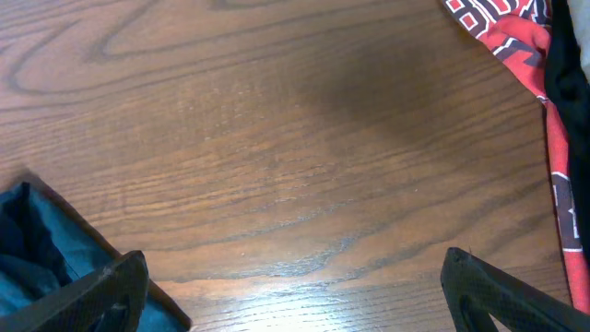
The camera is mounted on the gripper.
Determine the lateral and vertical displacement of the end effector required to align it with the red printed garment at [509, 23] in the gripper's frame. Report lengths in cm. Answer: Right 14.3 cm, up 7.5 cm
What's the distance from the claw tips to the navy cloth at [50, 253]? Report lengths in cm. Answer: 28.9 cm
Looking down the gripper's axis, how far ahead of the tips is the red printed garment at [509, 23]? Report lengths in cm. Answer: 14.6 cm
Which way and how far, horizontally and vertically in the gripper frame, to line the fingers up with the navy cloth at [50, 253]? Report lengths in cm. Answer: Left 22.4 cm, down 11.6 cm
